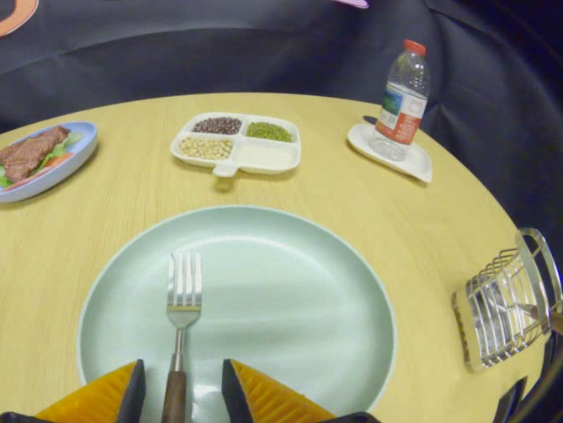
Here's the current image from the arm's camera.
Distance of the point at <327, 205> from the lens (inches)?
11.3 inches

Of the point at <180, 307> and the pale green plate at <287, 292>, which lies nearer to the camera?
the point at <180, 307>

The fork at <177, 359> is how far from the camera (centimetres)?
12.1 centimetres

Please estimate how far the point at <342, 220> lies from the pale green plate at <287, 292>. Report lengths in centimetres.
11.7 centimetres

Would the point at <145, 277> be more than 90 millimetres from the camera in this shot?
yes

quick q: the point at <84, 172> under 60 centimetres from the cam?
yes

